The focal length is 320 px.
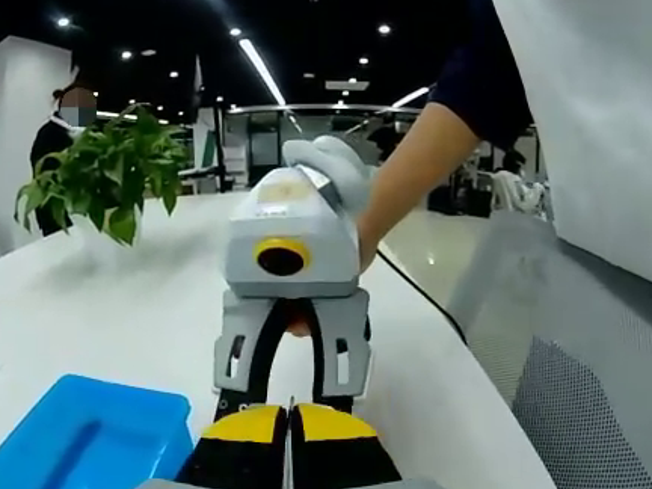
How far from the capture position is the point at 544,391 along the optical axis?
25.3 centimetres

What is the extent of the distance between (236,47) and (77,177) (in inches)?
173.67

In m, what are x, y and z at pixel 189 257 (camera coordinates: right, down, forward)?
(-0.291, 0.026, 0.637)

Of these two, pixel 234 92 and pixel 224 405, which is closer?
pixel 224 405

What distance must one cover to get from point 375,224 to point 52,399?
0.288 meters

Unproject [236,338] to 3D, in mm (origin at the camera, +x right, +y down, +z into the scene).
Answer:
(-52, 55, 176)

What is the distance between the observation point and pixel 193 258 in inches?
24.75

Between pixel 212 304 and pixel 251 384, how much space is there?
0.964ft

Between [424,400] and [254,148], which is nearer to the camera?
[424,400]

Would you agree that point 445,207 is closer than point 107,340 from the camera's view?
No

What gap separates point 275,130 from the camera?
5269 millimetres

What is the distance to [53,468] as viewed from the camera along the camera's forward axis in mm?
122

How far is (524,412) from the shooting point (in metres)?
0.262

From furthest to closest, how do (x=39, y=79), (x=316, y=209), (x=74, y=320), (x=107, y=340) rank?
1. (x=39, y=79)
2. (x=74, y=320)
3. (x=107, y=340)
4. (x=316, y=209)

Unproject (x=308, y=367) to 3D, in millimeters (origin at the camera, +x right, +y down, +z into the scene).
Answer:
(-15, 123, 303)

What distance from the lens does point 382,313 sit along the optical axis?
0.419 metres

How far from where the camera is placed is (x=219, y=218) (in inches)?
41.30

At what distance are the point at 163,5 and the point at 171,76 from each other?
6.019 feet

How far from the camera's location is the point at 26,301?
373 mm

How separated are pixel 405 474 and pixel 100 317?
0.427 meters

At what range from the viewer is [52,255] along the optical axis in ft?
2.086

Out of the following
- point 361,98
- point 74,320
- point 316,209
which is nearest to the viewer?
point 316,209

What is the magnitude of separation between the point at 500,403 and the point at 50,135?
1.696 meters
